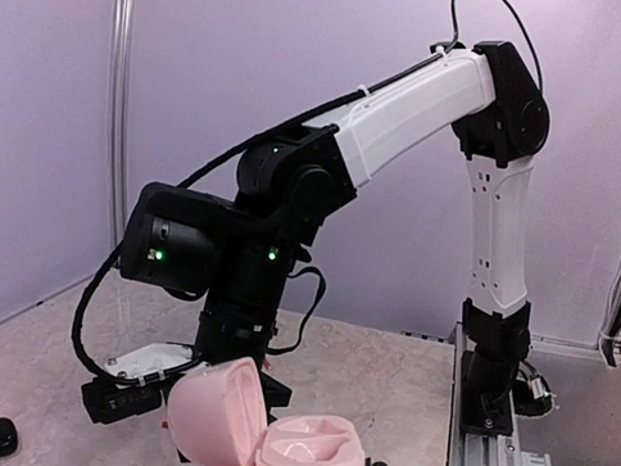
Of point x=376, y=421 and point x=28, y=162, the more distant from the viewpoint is point x=28, y=162.
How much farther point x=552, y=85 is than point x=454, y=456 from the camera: 18.8 cm.
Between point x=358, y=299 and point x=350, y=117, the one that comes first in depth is point x=350, y=117.
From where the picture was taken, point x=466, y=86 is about 36.7 cm away.
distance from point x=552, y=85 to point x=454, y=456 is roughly 58.0 cm
